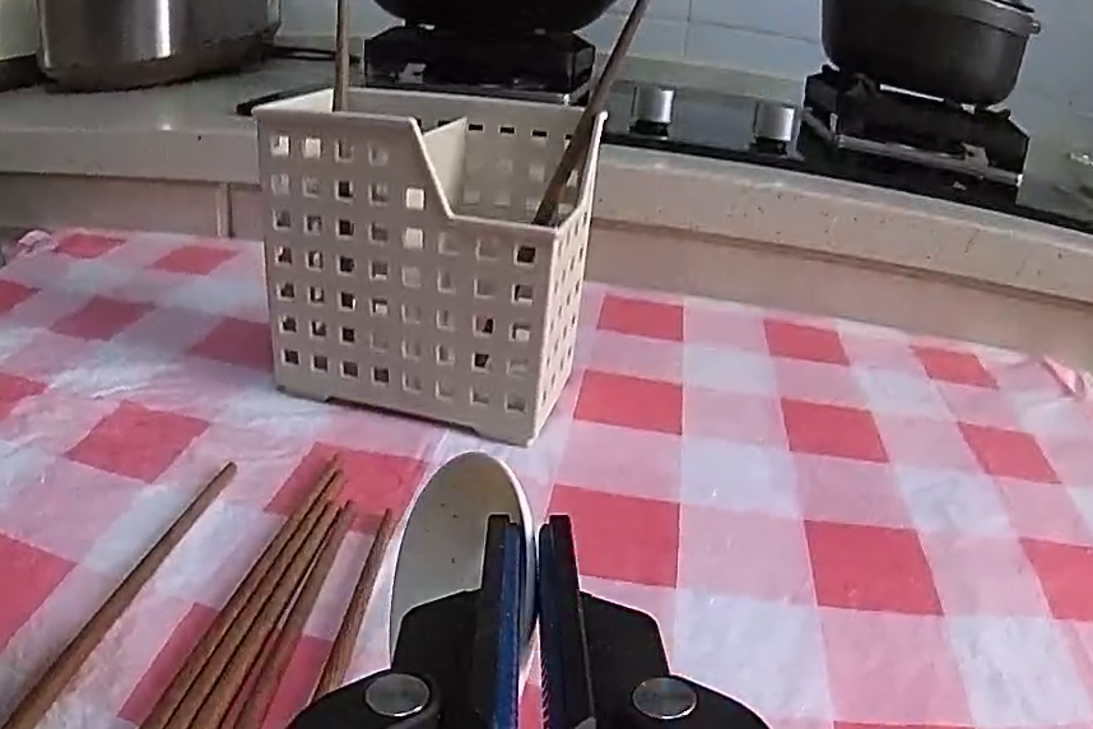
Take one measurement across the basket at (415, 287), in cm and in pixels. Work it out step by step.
True size ≈ 16.2 cm
Edges: (392, 409), (430, 95)
Size in pixels = √((430 − 392)² + (409 − 95)²) = 316 px
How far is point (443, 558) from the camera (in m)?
0.133
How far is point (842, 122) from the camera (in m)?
0.684
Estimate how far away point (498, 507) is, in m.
0.127
